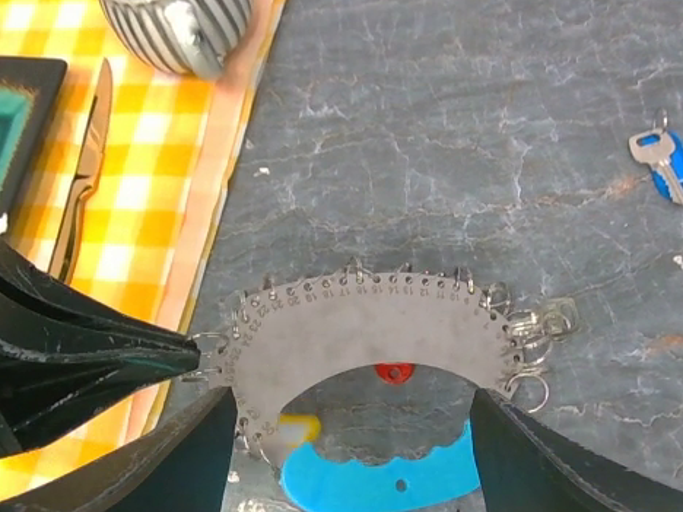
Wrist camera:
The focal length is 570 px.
If the gripper wants to line up with the gold-handled knife seen at (85, 184), which way should it move laterally?

left

Along the image's horizontal axis, which side of the jaws does the blue tag seen at (680, 165) fall on?

right

To line up with the small bare metal key seen at (651, 148), should the gripper head left or head right?

right

would the gripper's fingertips end up short of the gold-handled knife seen at (85, 184) after going 20 cm forward? (yes/no)

yes

